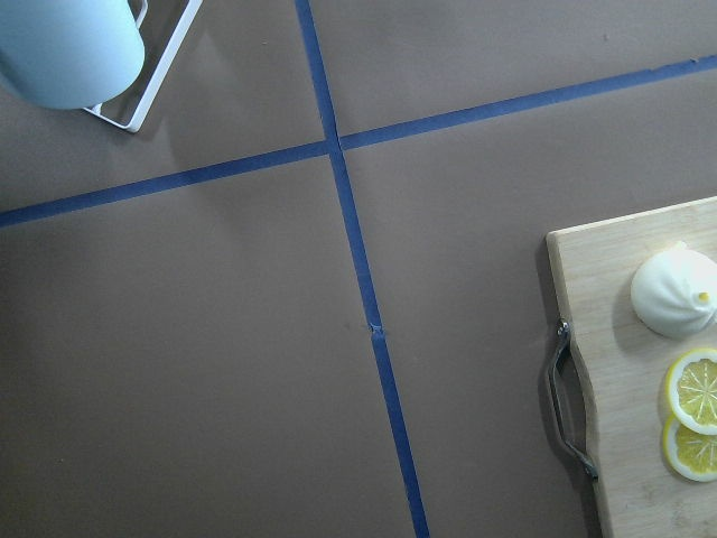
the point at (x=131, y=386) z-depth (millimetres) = 365
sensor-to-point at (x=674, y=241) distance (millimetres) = 362
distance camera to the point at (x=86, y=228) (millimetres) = 360
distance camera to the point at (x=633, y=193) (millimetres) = 375
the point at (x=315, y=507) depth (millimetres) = 373
